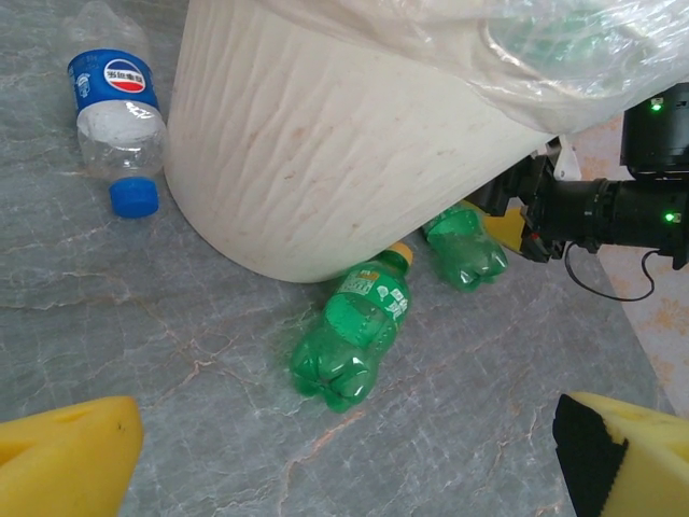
The width of the blue cap is 30mm.
A string stretched from the green bottle at pixel (336, 360) to the blue cap at pixel (132, 194) would measure 177mm.
